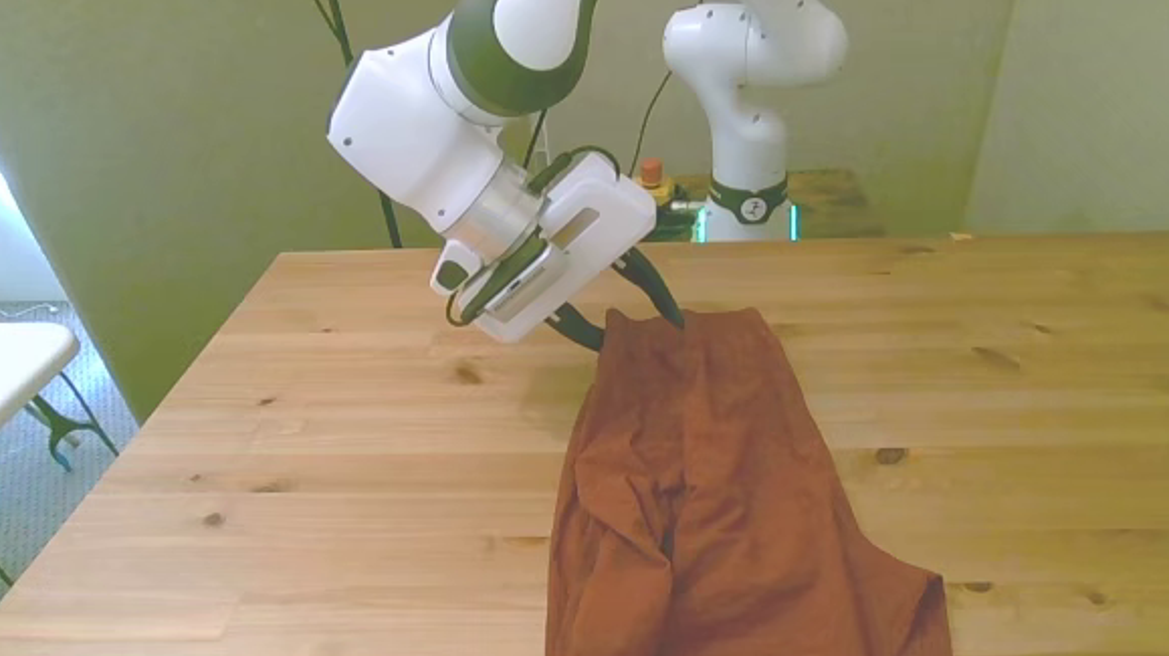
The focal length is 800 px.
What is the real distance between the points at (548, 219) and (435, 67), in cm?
14.6
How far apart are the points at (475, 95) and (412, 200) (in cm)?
10.5
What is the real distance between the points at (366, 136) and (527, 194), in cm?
13.0
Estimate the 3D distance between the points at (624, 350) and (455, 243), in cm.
20.4
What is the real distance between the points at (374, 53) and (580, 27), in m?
0.161
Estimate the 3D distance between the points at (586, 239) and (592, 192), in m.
0.045
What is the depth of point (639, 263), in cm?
69.7
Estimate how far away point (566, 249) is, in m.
0.675
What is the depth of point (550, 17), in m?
0.560
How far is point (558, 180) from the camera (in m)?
0.652
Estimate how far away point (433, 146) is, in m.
0.608
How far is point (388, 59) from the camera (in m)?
0.613
